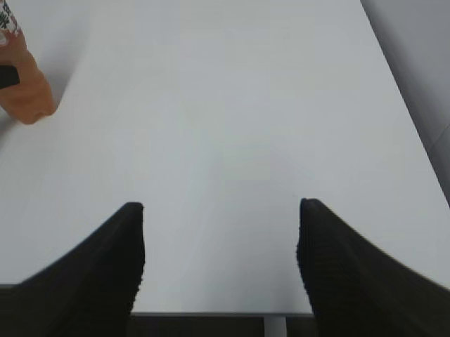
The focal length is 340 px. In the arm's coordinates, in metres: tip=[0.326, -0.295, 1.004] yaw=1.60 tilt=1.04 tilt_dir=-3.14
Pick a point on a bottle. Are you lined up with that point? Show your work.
Bottle: pixel (24, 84)
Spot straight below the gripper: (210, 332)
Offset right in the image ≈ -0.219 m
Offset up in the image ≈ 0.262 m
Image right, in the arm's axes = (cos(yaw), sin(yaw)) = (cos(1.60), sin(1.60)) = (-0.029, 1.000)
Image up, in the arm's axes = (-sin(yaw), cos(yaw)) = (-1.000, -0.029)
Move = offset right × image right + offset up × image up = -0.219 × (-0.029, 1.000) + 0.262 × (-1.000, -0.029) = (-0.256, -0.227) m
Target = tip + move = (0.326, -0.295) + (-0.256, -0.227) = (0.070, -0.522) m
Length of the move = √((-0.256)² + (-0.227)²) = 0.342 m
Lined up (within 0.02 m)? 0.342 ≥ 0.02, so no
